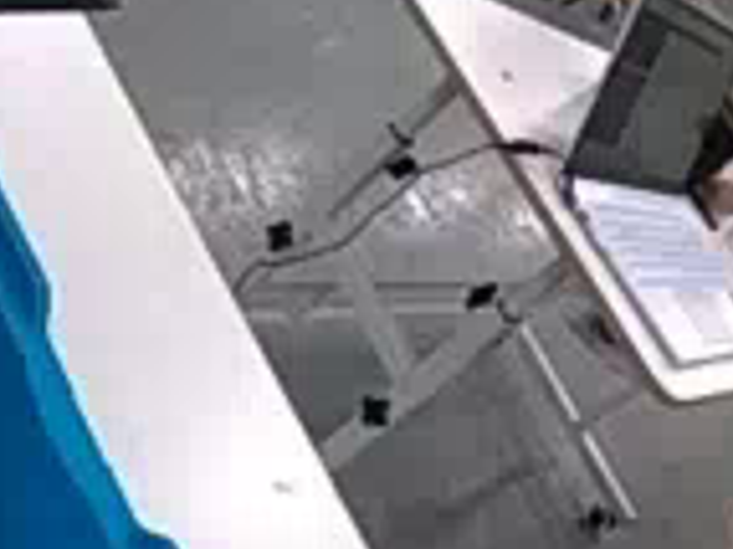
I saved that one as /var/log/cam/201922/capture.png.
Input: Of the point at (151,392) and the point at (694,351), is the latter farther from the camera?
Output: Yes.
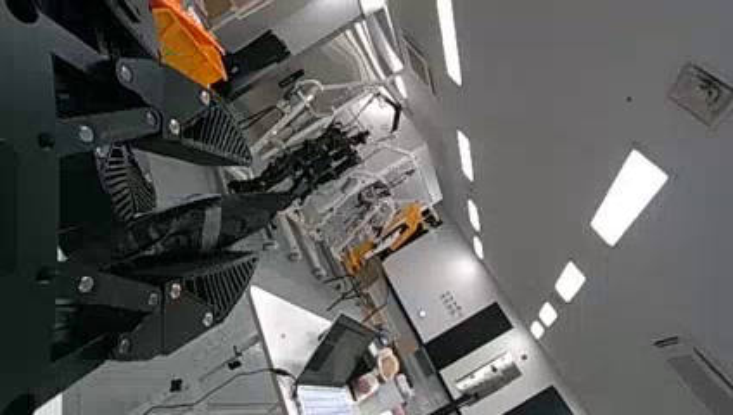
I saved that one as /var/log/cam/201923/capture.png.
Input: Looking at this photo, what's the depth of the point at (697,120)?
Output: ~198.5 centimeters.
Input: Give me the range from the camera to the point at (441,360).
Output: ~796.2 centimeters.
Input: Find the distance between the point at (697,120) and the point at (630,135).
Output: ~51.0 centimeters.
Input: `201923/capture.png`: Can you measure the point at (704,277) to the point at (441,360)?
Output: ~615.5 centimeters.
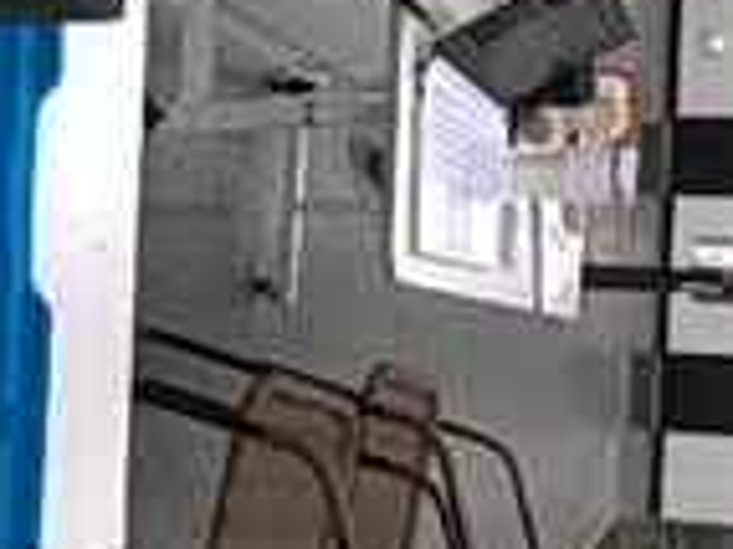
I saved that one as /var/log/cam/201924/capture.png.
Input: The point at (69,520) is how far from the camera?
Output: ~61.1 centimeters.
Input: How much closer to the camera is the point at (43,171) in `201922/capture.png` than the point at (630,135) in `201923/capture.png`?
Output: 196.2 centimeters.
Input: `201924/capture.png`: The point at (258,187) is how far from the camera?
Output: ~252.5 centimeters.
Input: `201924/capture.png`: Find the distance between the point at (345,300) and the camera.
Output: ~305.1 centimeters.
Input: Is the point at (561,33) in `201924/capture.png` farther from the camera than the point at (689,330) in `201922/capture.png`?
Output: Yes.
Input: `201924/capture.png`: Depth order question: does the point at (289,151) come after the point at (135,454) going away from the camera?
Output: Yes.
